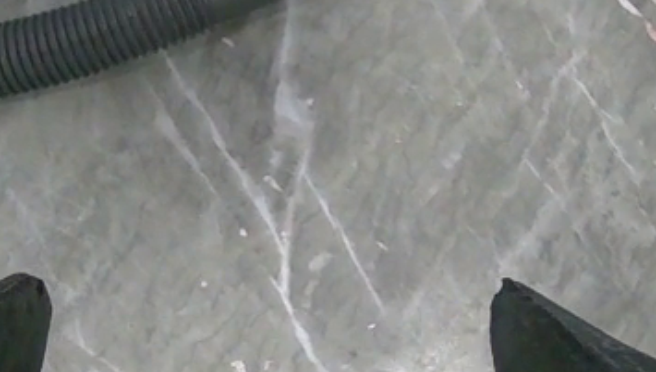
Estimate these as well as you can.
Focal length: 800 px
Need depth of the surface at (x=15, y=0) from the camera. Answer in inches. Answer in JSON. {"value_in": 10.8}
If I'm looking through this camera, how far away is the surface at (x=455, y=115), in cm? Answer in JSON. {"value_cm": 29.0}
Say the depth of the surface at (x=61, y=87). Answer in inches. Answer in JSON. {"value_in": 10.9}
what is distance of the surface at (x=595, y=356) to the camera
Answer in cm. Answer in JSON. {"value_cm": 10.5}
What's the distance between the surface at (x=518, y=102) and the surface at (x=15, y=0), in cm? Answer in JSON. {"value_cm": 18.2}
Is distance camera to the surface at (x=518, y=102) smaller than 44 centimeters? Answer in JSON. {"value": true}
